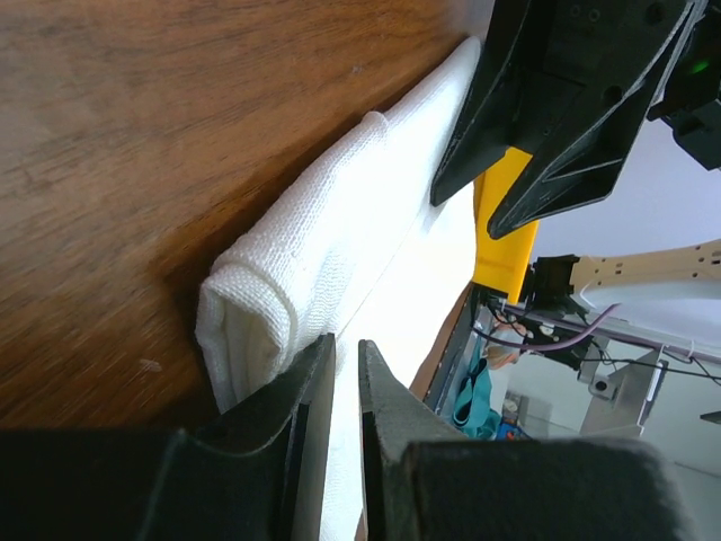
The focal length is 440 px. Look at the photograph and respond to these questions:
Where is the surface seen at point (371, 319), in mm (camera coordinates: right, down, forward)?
(1, 20, 192)

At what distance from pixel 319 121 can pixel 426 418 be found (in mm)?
81

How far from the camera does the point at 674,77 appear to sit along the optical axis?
279 millimetres

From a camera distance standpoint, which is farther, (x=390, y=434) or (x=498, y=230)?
(x=498, y=230)

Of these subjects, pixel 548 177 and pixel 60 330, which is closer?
pixel 60 330

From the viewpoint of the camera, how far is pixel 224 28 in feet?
0.262

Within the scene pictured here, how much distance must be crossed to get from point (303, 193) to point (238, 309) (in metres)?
0.035

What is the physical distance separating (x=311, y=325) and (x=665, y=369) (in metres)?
1.035

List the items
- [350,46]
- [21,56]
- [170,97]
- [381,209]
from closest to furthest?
[21,56]
[170,97]
[350,46]
[381,209]

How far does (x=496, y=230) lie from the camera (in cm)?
21.9

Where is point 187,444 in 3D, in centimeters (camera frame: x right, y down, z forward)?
(-1.7, 1.6, 4.1)

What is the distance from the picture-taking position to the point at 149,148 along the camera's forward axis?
2.82 inches

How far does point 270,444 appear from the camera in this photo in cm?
7.0

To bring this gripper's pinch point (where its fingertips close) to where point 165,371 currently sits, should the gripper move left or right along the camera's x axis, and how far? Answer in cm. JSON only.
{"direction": "left", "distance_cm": 3.3}

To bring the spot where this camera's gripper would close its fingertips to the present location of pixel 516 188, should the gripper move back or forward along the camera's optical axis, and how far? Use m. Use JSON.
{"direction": "forward", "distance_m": 0.064}

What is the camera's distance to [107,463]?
0.110 feet

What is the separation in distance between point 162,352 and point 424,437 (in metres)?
0.053

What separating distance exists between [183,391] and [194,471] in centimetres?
5.7

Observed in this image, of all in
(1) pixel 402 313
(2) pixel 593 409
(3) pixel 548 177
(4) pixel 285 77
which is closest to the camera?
(4) pixel 285 77

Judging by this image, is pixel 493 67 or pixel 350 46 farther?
pixel 493 67

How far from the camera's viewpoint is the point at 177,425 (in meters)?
0.096

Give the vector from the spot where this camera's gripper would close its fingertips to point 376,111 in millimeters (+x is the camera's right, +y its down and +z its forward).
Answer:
(11, -81, 4)

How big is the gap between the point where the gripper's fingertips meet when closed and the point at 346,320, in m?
0.018

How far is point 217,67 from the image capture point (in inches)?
3.18

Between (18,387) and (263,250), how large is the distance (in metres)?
0.048

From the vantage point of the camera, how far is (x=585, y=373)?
3.728ft

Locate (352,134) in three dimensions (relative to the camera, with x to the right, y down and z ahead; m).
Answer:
(-0.005, -0.043, 0.134)
